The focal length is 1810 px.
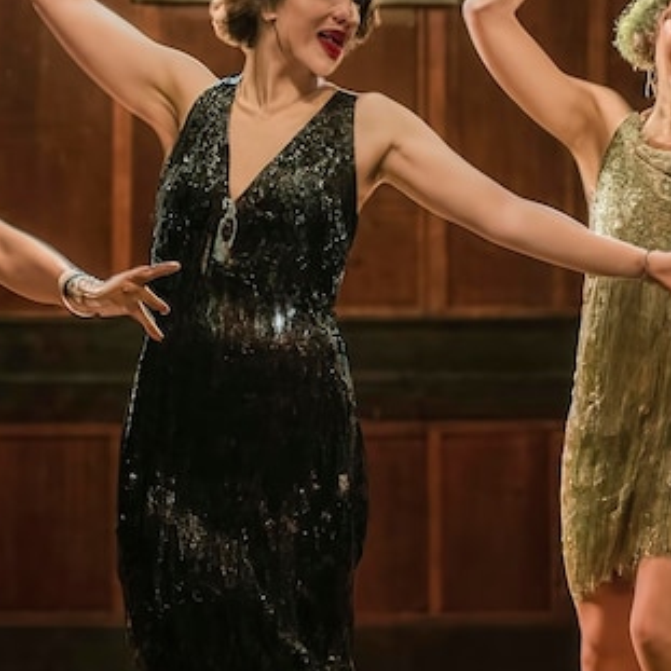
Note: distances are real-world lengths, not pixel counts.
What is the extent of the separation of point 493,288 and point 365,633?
43.5 inches

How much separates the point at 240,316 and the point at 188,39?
2.88m

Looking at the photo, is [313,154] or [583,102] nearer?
[313,154]

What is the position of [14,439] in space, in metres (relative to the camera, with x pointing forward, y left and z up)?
(5.37, 0.96, -0.31)

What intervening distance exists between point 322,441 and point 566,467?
2.21 ft

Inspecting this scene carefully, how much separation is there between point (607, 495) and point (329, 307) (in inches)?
27.4

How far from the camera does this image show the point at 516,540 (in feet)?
18.0

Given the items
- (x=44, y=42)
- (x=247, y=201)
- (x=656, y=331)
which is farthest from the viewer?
(x=44, y=42)

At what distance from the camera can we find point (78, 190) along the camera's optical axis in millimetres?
5390

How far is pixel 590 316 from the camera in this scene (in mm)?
3171

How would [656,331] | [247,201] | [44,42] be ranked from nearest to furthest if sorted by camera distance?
[247,201], [656,331], [44,42]

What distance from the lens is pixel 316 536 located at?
8.77 ft

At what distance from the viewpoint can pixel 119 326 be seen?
536cm

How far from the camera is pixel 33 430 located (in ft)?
17.6

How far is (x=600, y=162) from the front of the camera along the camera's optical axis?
3.20 meters

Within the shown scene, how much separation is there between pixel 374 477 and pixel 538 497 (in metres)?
0.50

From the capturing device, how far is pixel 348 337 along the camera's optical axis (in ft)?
17.7

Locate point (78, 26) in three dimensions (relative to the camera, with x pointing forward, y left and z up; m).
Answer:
(2.71, 0.39, 0.46)

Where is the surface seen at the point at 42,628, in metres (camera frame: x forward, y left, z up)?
(5.38, 0.88, -0.88)

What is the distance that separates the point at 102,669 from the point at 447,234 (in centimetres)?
166

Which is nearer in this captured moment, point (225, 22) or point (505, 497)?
point (225, 22)

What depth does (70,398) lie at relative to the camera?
5354 millimetres

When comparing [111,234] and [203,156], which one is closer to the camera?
[203,156]
